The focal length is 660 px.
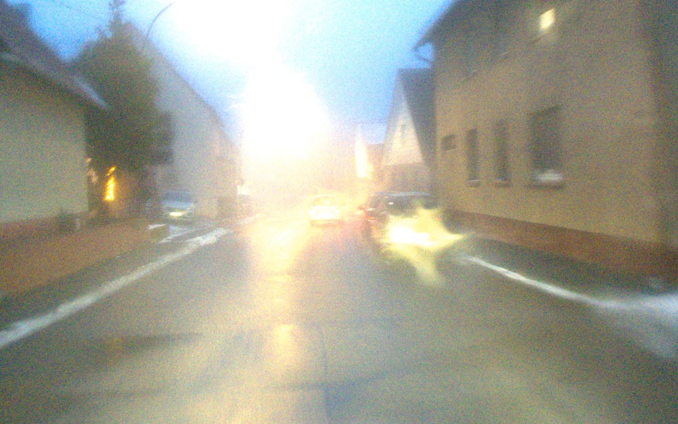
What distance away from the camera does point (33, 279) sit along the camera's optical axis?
11569 mm

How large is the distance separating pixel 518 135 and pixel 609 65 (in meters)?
4.68

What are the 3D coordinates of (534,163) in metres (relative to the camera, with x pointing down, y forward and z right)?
(-1.05, 14.97, 4.43)

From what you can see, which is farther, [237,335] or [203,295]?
[203,295]

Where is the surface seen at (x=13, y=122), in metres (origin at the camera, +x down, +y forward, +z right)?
(-1.54, 11.86, -5.89)

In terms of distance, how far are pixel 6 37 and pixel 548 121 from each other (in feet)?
35.0

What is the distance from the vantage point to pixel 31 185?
505 inches

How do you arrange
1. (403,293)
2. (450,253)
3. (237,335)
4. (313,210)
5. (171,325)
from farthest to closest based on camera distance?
(313,210) → (450,253) → (403,293) → (171,325) → (237,335)

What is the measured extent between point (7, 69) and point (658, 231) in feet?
36.5

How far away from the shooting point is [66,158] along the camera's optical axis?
15613 millimetres

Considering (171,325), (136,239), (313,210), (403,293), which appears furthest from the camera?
(313,210)

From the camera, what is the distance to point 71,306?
9.80 m

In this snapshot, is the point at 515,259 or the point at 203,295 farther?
the point at 515,259

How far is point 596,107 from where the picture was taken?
11785 mm

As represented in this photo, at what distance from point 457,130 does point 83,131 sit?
1133cm

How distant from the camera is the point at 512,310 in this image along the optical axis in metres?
8.74

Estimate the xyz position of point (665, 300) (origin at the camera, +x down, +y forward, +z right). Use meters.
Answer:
(1.10, 8.63, 4.25)

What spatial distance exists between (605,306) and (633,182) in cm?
276

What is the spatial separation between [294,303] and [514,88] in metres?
9.00

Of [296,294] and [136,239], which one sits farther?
[136,239]

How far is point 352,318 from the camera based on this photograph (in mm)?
8310

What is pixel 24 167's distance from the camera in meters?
12.4

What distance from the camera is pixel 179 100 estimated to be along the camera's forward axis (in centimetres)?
4116
